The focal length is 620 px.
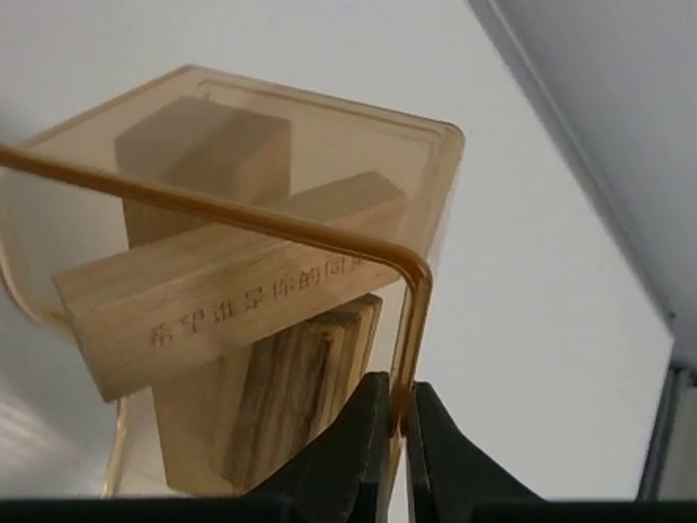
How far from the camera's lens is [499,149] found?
473 millimetres

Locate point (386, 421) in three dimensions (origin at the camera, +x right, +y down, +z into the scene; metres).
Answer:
(0.007, 0.028, 0.106)

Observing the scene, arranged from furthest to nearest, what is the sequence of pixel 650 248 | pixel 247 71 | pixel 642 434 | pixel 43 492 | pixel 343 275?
pixel 650 248 > pixel 642 434 > pixel 247 71 > pixel 43 492 > pixel 343 275

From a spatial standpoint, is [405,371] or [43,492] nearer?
[405,371]

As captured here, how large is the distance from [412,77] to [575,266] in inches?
9.67

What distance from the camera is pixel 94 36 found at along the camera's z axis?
10.80 inches

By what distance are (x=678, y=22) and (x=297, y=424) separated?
1.543ft

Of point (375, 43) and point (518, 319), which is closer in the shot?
point (375, 43)

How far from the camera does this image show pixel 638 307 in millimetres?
634

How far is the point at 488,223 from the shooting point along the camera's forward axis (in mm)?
457

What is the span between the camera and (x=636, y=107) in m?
0.55

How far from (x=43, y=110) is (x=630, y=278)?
0.56 meters

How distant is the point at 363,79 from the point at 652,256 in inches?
18.62

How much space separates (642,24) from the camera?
48.5cm

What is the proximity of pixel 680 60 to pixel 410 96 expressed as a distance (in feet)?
0.83

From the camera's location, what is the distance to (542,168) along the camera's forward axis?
514mm

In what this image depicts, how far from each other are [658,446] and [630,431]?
254 mm

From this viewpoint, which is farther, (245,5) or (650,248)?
(650,248)

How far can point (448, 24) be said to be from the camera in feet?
1.44

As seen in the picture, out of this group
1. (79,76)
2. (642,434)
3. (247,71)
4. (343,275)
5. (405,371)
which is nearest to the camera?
(405,371)

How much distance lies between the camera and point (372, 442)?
0.10m

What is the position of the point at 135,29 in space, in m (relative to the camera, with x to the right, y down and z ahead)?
(-0.093, -0.102, 0.287)

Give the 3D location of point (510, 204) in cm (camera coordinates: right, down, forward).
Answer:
(12.8, -4.4, 47.9)
